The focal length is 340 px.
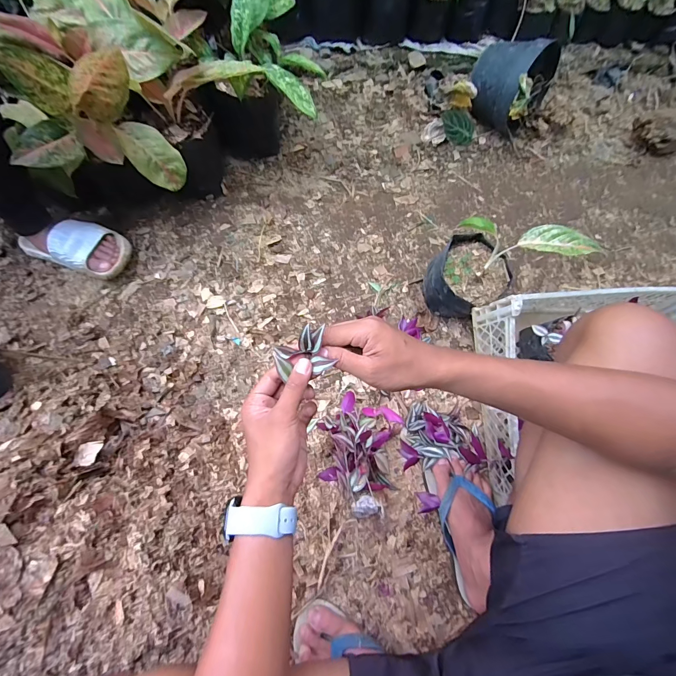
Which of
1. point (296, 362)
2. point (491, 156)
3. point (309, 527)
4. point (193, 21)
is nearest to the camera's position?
point (296, 362)

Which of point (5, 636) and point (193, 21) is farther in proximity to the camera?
point (193, 21)

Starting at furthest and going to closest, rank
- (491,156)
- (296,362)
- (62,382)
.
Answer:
(491,156)
(62,382)
(296,362)

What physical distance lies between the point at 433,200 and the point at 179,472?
2.843 feet

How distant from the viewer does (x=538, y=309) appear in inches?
28.09

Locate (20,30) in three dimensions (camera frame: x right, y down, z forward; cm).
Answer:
(-63.1, -61.0, 67.0)

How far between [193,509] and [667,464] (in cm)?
59.9

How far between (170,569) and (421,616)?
0.41m

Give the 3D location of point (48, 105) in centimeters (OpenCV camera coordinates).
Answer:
(-52.0, -41.7, 60.5)

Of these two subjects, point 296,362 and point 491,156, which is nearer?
point 296,362

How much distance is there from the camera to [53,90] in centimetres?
59.9

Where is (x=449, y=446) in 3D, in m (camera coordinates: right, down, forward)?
(0.219, 0.213, 0.662)

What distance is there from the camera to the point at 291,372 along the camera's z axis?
1.184ft

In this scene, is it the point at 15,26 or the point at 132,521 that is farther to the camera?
the point at 15,26

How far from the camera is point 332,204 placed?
891 millimetres

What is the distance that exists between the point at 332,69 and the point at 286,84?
438 millimetres

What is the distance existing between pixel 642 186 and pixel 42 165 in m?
1.44

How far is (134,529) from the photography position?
1.579 feet

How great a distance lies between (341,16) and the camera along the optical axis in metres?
1.00

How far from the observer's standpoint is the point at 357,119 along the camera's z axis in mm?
1016

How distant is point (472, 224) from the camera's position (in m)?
0.61

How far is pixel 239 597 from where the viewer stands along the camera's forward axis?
0.929 ft

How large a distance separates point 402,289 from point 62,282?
2.640ft
